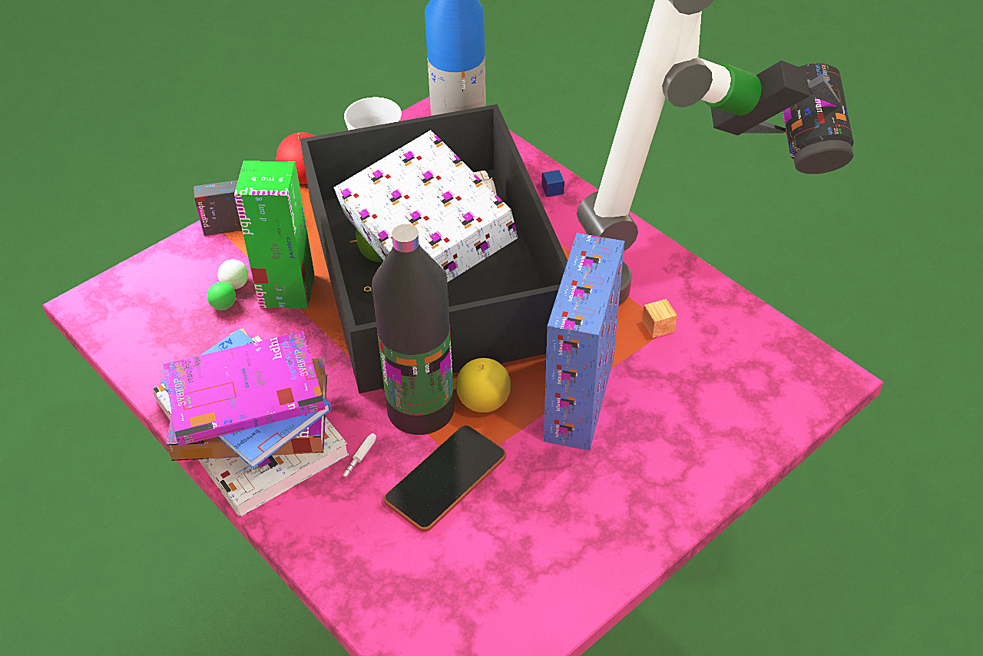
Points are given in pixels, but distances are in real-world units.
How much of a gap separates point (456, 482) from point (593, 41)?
7.685ft

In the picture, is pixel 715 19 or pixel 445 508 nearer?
pixel 445 508

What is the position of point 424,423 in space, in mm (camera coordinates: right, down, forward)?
(-85, 121, 1526)

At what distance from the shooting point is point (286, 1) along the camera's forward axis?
12.210ft

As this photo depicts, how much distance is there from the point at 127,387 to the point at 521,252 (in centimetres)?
58.5

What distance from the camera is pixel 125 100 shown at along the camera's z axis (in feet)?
11.124

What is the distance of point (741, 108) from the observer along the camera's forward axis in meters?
1.520

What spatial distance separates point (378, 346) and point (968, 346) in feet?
5.596

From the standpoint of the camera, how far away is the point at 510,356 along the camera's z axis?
161.7cm

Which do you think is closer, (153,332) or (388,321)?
(388,321)

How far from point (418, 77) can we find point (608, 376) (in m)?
2.040

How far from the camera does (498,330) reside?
157.3 centimetres

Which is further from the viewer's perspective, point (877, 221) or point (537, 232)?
point (877, 221)

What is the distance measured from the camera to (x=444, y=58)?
1.798 metres

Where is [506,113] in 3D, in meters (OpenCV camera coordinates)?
(0.041, -0.594, 3.327)

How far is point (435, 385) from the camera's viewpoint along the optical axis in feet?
4.856

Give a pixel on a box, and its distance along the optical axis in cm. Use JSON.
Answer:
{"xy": [275, 233], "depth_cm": 159.1}

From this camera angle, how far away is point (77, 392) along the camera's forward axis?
2.665 metres
